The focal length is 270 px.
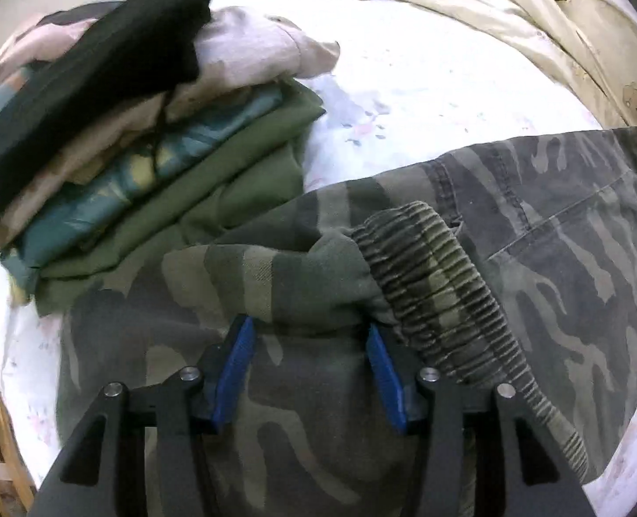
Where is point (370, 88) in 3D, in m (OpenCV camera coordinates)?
(0.049, -0.156, 0.212)

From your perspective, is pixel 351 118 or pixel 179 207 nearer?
pixel 179 207

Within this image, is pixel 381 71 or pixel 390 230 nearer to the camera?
pixel 390 230

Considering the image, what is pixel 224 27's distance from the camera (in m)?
0.114

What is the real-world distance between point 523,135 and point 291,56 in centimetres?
21.1

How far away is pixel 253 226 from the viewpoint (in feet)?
0.456

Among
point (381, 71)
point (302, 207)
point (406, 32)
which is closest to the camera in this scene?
point (302, 207)

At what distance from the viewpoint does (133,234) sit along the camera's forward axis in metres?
0.148

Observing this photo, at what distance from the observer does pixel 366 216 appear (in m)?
0.133

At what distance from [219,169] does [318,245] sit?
0.091 metres

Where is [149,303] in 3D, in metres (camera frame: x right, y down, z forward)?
(-0.087, 0.024, 0.119)

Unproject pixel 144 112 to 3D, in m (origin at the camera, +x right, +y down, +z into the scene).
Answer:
(-0.095, -0.080, 0.111)

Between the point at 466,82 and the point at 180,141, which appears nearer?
the point at 180,141

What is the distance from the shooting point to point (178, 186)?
0.486 feet

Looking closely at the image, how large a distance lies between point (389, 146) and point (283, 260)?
13.5 cm

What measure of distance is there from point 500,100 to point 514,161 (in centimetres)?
10.9

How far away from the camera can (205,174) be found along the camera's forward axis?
0.495 ft

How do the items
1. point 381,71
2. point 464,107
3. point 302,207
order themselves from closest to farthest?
point 302,207 → point 464,107 → point 381,71

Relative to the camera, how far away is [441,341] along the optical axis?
3.52 inches

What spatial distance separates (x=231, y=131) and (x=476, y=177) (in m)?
0.159

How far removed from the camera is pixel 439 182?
0.469 ft

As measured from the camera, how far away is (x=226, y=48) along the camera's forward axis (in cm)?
11.5

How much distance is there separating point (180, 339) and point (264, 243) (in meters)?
0.064
